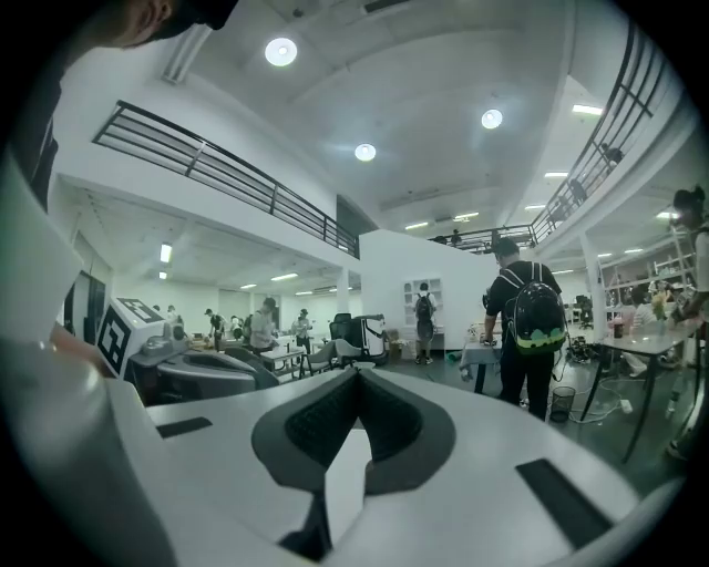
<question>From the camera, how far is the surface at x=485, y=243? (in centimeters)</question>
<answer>Its depth is about 582.0 centimeters.</answer>
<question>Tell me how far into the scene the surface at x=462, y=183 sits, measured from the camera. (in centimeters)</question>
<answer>It's 610.0 centimeters away.</answer>
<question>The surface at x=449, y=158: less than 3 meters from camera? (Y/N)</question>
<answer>N</answer>
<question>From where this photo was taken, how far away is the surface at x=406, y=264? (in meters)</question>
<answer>Estimated at 4.955 meters.</answer>
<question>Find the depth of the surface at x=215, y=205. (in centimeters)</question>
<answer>I'd say 223.3 centimeters.</answer>
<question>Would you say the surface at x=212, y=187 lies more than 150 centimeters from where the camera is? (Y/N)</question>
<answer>Y</answer>
